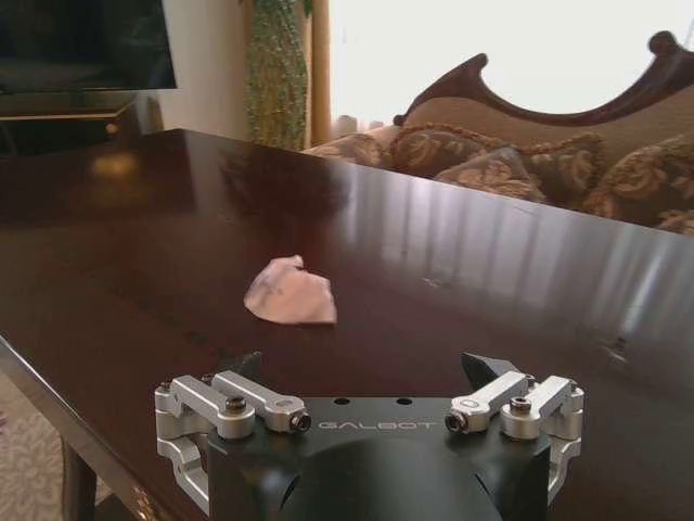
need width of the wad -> ~56 mm
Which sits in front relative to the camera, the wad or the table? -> the wad
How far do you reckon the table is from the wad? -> ~177 mm
